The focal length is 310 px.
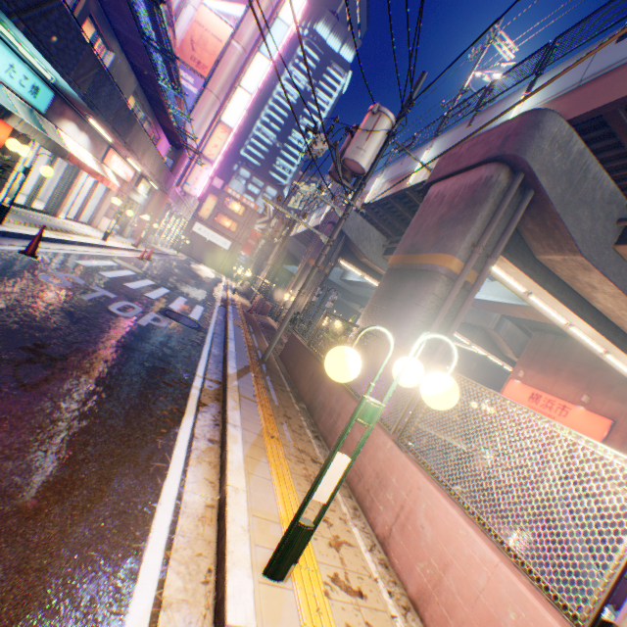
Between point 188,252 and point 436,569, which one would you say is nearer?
point 436,569

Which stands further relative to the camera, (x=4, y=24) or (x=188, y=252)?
(x=188, y=252)

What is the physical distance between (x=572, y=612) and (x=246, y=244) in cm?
5440

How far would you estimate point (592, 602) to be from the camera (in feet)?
6.79

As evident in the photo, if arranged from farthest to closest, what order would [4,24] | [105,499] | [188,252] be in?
1. [188,252]
2. [4,24]
3. [105,499]

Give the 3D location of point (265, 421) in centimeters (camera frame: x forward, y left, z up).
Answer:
(539, 82, -186)

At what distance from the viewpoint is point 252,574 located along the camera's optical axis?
8.22ft

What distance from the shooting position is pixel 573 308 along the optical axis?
425 inches

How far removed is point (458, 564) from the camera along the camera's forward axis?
2885mm

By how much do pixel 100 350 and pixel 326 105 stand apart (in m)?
91.2

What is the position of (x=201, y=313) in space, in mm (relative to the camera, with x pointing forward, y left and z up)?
(12336, 4414, -19)

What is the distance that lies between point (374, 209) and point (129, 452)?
19.6 m

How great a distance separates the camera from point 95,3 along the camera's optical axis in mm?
9836

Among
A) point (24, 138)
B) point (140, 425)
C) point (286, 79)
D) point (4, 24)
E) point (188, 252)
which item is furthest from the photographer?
point (286, 79)

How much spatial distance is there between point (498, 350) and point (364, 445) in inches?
1107

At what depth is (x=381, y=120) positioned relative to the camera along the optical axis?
844cm

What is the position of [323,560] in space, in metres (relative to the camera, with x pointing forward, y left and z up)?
(3.06, -0.10, -2.41)

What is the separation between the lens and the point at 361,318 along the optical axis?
35.3 ft

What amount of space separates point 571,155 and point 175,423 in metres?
10.8

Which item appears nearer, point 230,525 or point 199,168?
point 230,525

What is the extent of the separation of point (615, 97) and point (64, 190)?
18996 mm

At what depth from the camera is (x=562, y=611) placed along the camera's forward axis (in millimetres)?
2150

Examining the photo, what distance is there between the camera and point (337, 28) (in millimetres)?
76875
